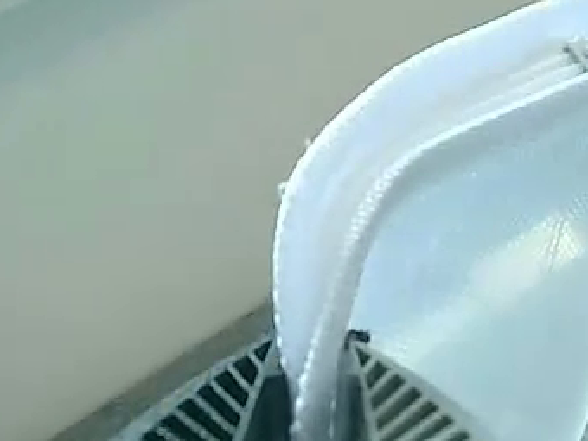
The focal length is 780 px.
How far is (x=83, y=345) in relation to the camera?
0.510m

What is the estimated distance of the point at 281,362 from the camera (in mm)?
127

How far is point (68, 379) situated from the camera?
51.5cm

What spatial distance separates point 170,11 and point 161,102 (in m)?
0.054

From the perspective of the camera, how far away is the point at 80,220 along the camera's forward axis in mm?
485

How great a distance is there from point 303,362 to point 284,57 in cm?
38.1

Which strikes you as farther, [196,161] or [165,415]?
[196,161]

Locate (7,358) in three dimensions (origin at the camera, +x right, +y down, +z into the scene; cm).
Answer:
(-18.0, 8.7, 49.9)

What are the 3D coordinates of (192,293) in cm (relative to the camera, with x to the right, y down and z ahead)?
(-6.7, 4.8, 52.0)

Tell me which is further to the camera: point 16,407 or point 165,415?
point 16,407

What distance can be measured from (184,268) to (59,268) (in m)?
0.077

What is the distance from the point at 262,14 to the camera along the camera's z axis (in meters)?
0.474

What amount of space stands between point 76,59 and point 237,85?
9.5 centimetres

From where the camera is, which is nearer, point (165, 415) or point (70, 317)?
point (165, 415)

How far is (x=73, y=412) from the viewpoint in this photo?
0.522 meters

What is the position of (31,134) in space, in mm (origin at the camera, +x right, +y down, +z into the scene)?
(-151, -50, 460)

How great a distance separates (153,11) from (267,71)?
7.7 centimetres

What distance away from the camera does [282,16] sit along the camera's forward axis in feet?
1.568

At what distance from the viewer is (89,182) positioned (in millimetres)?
479

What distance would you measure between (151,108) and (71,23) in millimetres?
65

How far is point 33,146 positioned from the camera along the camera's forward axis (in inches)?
18.22
